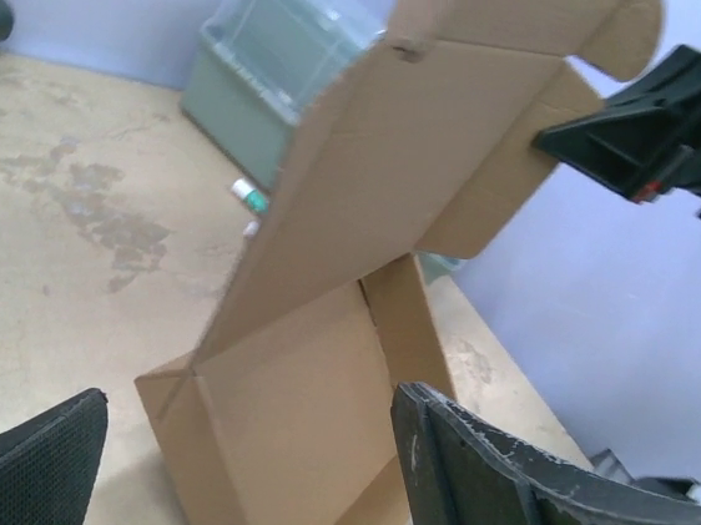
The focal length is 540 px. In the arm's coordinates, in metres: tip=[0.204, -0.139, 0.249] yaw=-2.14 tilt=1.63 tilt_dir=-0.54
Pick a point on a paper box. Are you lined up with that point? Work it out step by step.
Paper box: pixel (412, 171)
Spot straight below the gripper: below the picture
Gap right in the picture ~ 0.092 m
Gap up in the picture ~ 0.188 m
Picture right, in the arm's axes = (cos(yaw), sin(yaw)) = (cos(-2.14), sin(-2.14)) = (-0.539, -0.842)
Picture up, in the arm's axes = (-sin(yaw), cos(yaw)) = (0.842, -0.539)
Move = gap right * picture right + gap up * picture up = 0.092 * (-0.539, -0.842) + 0.188 * (0.842, -0.539) = (0.109, -0.179) m
New position = tip + move = (0.204, -0.139) + (0.109, -0.179) = (0.313, -0.318) m
Distance to move = sqrt(0.109**2 + (-0.179)**2) = 0.210 m
Lined up (within 0.02 m)? 0.210 >= 0.02, so no
